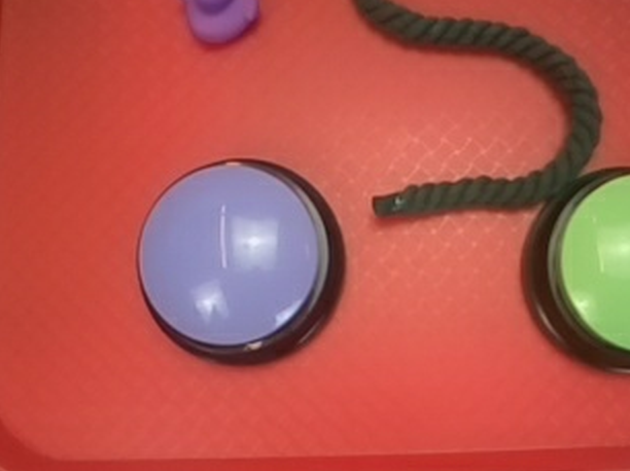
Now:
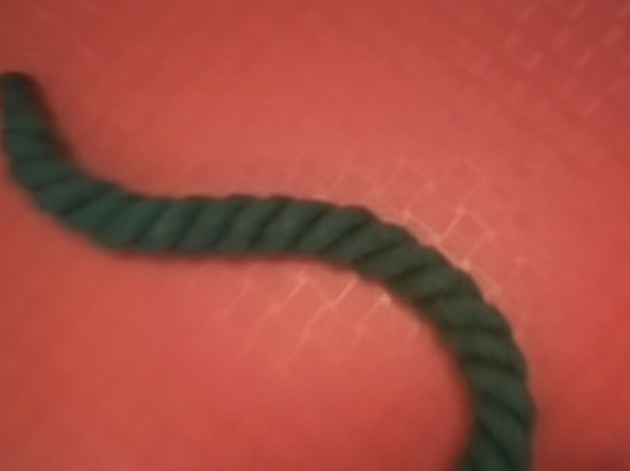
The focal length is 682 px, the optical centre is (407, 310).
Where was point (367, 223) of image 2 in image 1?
[525, 34]
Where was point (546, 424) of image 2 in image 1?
[605, 137]
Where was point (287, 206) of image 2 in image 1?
[489, 26]
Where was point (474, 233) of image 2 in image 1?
[575, 46]
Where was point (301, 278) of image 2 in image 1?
[491, 63]
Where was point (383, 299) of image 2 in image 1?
[530, 75]
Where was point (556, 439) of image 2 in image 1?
[610, 144]
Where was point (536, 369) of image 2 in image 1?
[601, 111]
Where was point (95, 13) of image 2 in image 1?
out of view
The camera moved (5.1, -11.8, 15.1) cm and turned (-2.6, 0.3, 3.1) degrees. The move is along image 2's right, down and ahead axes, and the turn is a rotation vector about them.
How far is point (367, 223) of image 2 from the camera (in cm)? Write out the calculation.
In image 1: (525, 34)
Lens distortion: small
With the camera's turn undone = (525, 34) rotated by (2.6, -0.3, -3.1) degrees = (507, -9)
Shift in y = -9 - 223 = -232 px
Pixels from centre = -9 - 310 = -319 px
Depth = (focal length · move down - pixels from centre · move ahead) / shift = (682 · (-11.8) - (-319) · 15.1) / (-232) = (-8047.6 - (-4816.9)) / (-232) = -3230.7 / (-232) = 13.9 cm
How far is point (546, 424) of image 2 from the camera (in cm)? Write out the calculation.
In image 1: (605, 137)
Lens distortion: small
With the camera's turn undone = (605, 137) rotated by (2.6, -0.3, -3.1) degrees = (593, 93)
Shift in y = 93 - 424 = -331 px
Pixels from centre = 93 - 310 = -217 px
Depth = (focal length · move down - pixels from centre · move ahead) / shift = (682 · (-11.8) - (-217) · 15.1) / (-331) = (-8047.6 - (-3276.7)) / (-331) = -4770.9 / (-331) = 14.4 cm
